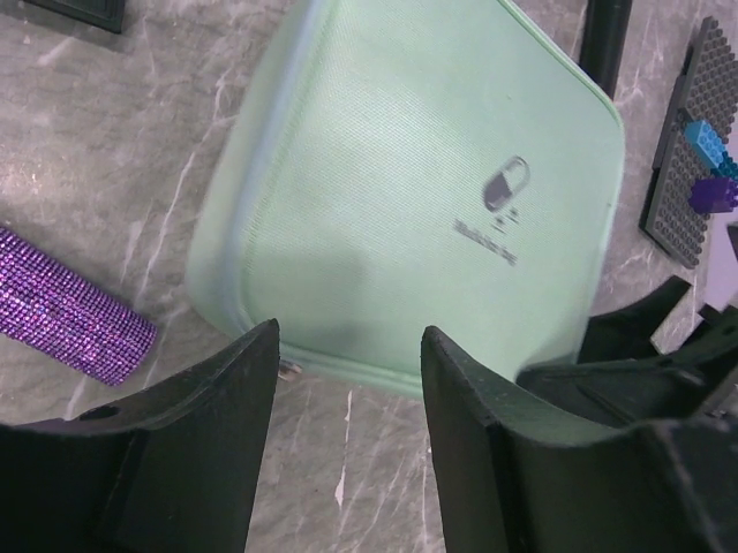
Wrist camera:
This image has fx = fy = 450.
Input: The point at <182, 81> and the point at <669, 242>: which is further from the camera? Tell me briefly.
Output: I'd go with the point at <669, 242>.
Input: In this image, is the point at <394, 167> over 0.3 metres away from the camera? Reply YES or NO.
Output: NO
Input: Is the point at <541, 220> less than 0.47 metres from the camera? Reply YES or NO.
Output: YES
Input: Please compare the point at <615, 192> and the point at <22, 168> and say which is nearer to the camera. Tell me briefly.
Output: That's the point at <22, 168>.
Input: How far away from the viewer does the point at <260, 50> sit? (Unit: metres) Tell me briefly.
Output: About 0.272 metres.
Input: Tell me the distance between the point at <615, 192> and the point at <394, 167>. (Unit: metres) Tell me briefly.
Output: That's roughly 0.196 metres.
